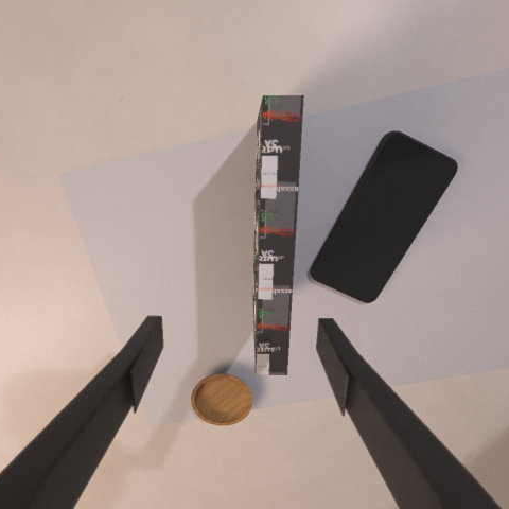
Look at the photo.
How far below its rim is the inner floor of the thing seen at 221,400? 0.9 cm
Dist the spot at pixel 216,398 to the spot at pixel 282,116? 30.0 cm
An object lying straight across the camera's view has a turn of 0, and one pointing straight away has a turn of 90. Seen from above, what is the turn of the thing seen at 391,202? 65°
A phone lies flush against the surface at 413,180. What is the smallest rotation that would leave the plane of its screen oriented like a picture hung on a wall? 90°
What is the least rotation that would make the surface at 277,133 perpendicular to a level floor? 90°
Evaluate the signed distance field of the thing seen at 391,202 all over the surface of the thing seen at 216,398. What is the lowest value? 13.0 cm
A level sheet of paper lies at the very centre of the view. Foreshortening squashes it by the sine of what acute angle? 73°
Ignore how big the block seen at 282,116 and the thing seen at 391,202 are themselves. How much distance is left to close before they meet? 3.3 cm
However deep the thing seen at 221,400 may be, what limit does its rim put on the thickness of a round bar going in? 5.8 cm
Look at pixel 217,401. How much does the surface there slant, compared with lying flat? 0°
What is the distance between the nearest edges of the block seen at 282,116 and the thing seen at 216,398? 8.3 cm
